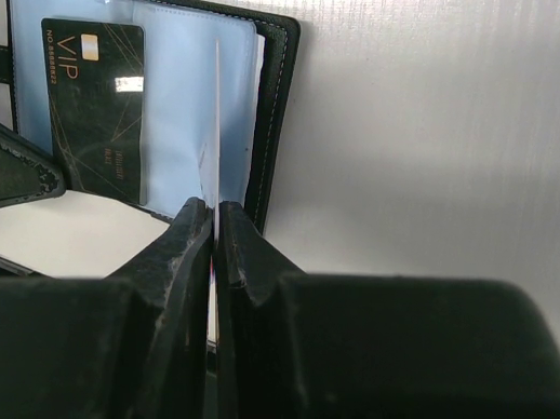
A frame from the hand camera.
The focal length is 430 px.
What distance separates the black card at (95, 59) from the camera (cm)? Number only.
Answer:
19.3
